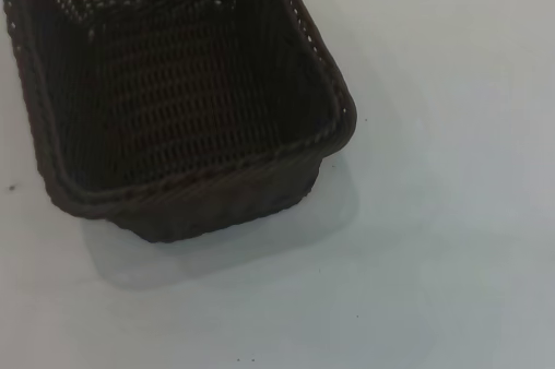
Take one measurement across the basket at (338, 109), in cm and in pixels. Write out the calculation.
Real size: about 19.7 cm
Opposite edges: (28, 118), (356, 118)
Apparent size = 356 - 28 = 328 px
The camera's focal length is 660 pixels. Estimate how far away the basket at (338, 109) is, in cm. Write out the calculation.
Distance = focal length * real size / apparent size = 660 * 19.7 / 328 = 39.6 cm
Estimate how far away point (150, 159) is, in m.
0.510
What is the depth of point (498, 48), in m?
0.627
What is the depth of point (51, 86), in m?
0.430
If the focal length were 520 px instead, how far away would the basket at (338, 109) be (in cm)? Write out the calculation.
Distance = focal length * real size / apparent size = 520 * 19.7 / 328 = 31.2 cm
